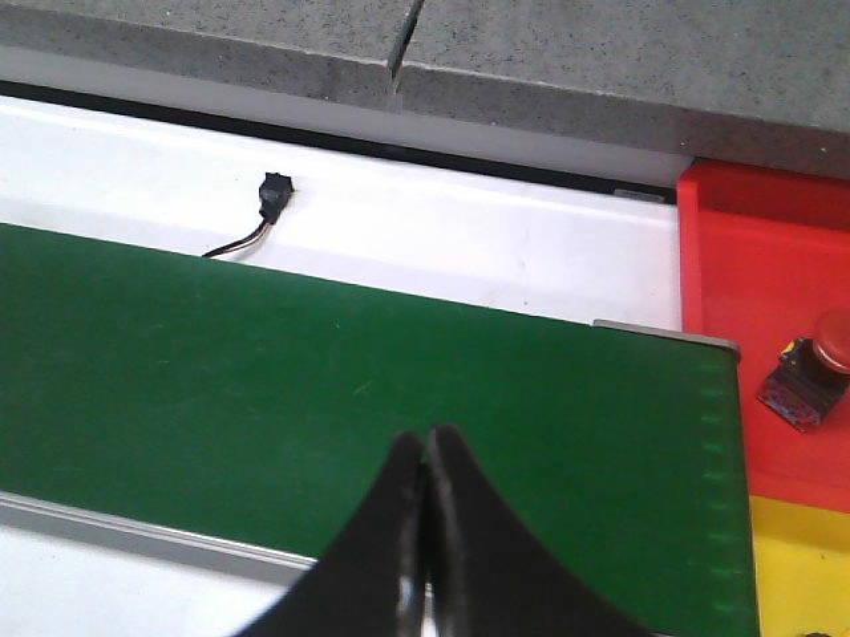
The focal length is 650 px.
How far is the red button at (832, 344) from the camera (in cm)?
35.3
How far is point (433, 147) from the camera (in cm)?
51.7
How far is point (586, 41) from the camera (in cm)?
46.7
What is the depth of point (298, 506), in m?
0.298
